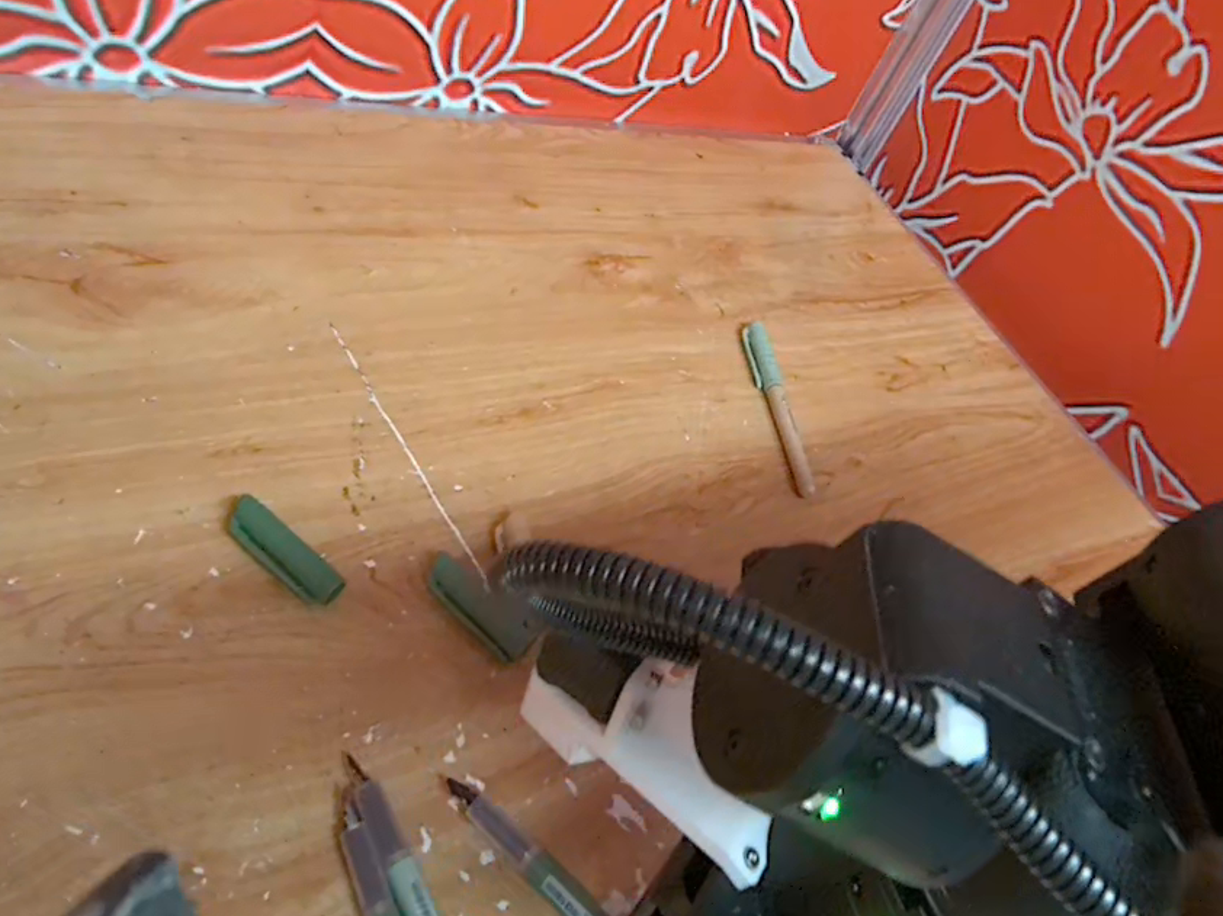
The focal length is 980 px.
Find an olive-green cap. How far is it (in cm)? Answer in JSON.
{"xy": [478, 606], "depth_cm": 43.9}
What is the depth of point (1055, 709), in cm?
18.5
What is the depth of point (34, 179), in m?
0.507
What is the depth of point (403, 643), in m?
0.417
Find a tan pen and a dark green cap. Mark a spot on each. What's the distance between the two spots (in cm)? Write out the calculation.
Tan pen: pixel (790, 446), depth ≈ 61.6 cm
Dark green cap: pixel (285, 548), depth ≈ 41.3 cm
Difference across the image ≈ 24.2 cm
Depth difference = 61.6 − 41.3 = 20.3 cm
Total distance = √(difference across the image² + depth difference²) = √(24.2² + 20.3²) = 31.6 cm
